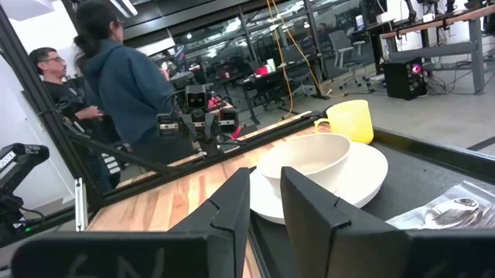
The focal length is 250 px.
Query: How far left or right of the fingertips is the spoon at (447, 215) (inches)? Digits only. Use signs: + is right.
Result: 9.2
Query: How far should the end effector advance along its axis to be level with the spoon at (447, 215) (inches)? Digits only.
Result: 6.1
Query: Robot, how far up or down in your own frame do you need to shift to line up with the spoon at (447, 215) (inches)? Digits only. Positive means down.
Result: 5.4
